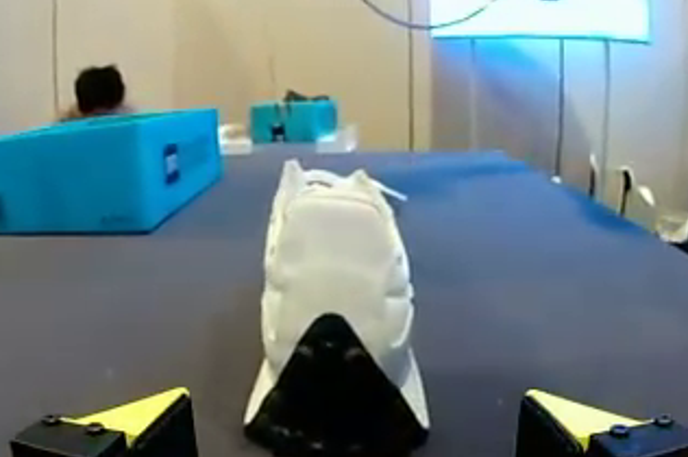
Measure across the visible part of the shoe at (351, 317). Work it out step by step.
True size ≈ 6.2 cm
Edges: (262, 307), (409, 324)
Size in pixels = √((409 − 262)² + (324 − 307)²) = 148 px
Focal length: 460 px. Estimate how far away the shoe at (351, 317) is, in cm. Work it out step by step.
Distance from the camera = focal length × true size / size in pixels = 460 × 6.2 / 148 = 19.3 cm
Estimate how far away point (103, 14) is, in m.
2.210
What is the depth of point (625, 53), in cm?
198.5
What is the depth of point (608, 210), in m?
0.617
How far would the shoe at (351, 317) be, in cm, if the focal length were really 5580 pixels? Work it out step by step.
Distance from the camera = focal length × true size / size in pixels = 5580 × 6.2 / 148 = 233.8 cm
